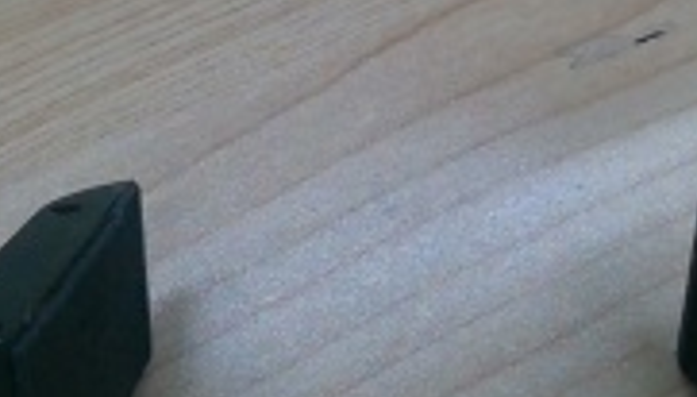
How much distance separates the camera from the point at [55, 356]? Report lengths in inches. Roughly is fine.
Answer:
around 3 in
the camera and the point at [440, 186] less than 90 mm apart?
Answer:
no
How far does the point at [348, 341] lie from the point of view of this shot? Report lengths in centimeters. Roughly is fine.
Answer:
around 11 cm
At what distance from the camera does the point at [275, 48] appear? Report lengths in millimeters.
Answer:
around 130 mm
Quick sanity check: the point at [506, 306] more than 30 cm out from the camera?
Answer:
no
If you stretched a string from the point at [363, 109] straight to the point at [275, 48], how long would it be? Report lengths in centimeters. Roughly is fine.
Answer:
around 2 cm
